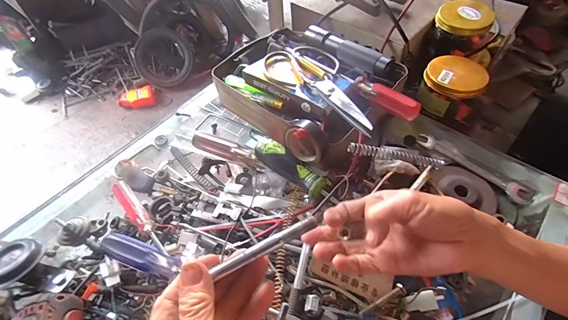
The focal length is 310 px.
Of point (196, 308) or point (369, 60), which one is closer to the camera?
point (196, 308)

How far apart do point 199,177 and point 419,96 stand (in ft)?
1.18

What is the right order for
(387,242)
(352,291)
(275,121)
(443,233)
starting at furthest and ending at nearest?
(275,121), (352,291), (387,242), (443,233)

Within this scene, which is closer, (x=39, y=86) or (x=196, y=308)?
(x=196, y=308)

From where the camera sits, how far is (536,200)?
402 mm

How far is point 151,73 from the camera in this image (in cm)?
206.8

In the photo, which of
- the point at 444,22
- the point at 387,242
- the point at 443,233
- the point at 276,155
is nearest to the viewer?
the point at 443,233

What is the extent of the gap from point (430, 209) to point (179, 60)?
2.21 m

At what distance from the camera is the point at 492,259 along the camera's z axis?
0.27 meters

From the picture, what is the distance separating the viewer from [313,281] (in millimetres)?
334

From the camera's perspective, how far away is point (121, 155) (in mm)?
465

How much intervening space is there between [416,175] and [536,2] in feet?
2.46

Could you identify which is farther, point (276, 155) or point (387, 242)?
point (276, 155)

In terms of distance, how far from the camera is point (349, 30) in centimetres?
53.1

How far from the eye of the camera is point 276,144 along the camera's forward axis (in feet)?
1.30

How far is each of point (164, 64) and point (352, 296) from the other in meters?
2.16

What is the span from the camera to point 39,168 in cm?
169.2

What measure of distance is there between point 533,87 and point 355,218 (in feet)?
2.09

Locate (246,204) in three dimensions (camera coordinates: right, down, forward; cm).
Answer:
(-4.7, 5.6, 38.9)

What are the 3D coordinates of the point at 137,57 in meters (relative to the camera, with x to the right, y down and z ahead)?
(-0.957, -0.672, 2.037)

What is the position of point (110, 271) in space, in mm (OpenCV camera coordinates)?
(-189, 121, 341)

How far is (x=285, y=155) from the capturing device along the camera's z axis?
1.264 ft

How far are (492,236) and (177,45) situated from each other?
88.67 inches
